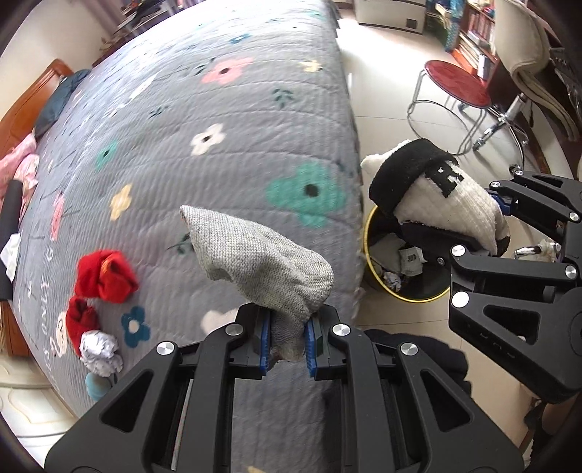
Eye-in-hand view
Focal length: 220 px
Prompt: The grey knitted sock at pixel 261,258 is how far from the camera? Answer in m.
Response: Approximately 0.079 metres

Prompt: Does the grey floral quilt at pixel 218,145 appear deeper in the image than the yellow-rimmed black bin at pixel 403,269?
Response: No

Prompt: Depth reading at the spot at pixel 233,134? Answer in m.
Response: Approximately 0.258 metres

